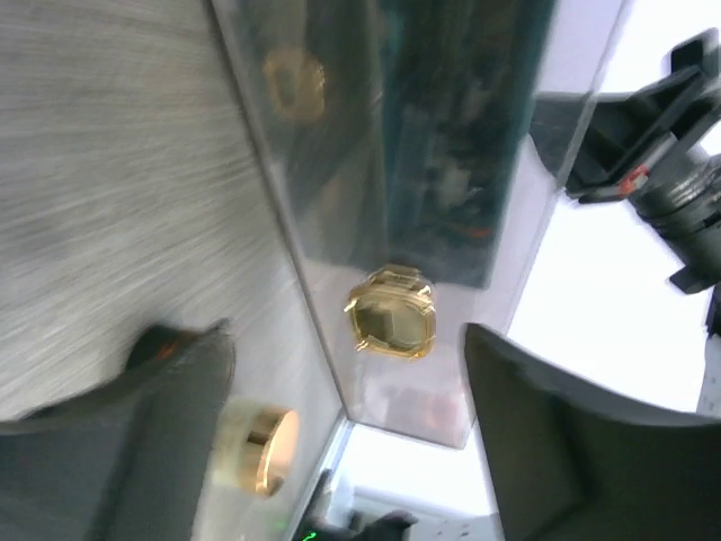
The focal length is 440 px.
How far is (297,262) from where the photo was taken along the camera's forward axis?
1.256 feet

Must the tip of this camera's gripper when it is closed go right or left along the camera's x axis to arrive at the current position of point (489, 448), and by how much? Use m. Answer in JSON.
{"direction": "right", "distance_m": 0.039}

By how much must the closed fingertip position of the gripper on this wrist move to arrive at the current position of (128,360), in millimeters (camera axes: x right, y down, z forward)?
(-102, 21, 50)

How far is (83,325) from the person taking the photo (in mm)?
172

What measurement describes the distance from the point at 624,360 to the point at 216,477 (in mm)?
650

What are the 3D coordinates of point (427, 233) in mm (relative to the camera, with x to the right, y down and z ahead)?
(46, -27, 307)

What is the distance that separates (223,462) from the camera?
26.9 cm

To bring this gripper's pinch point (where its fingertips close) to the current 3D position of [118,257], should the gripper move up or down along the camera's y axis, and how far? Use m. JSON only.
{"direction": "up", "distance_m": 0.025}

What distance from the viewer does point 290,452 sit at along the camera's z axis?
296 mm

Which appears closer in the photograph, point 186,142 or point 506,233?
point 186,142

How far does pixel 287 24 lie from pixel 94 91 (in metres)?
0.100

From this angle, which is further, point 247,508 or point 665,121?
point 247,508

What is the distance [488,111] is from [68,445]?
0.726 ft

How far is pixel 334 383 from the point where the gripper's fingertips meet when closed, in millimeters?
476

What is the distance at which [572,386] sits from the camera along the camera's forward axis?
8.9cm

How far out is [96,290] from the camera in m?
0.175

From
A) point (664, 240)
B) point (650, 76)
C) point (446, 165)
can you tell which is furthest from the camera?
point (650, 76)

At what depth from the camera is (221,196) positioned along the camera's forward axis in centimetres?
25.6

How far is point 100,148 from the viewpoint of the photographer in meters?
0.167

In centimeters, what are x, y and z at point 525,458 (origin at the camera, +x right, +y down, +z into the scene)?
(3.7, 4.2, 9.9)

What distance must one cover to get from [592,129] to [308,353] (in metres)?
0.332

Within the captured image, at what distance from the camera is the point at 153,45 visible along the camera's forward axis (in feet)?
0.604

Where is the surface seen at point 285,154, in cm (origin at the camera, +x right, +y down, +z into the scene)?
(-4.9, -7.6, 28.5)

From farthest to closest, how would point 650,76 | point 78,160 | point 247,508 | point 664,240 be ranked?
point 650,76, point 247,508, point 664,240, point 78,160

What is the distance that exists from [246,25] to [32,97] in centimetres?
11.9

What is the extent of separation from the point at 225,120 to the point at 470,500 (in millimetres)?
880

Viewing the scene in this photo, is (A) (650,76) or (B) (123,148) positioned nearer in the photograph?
(B) (123,148)
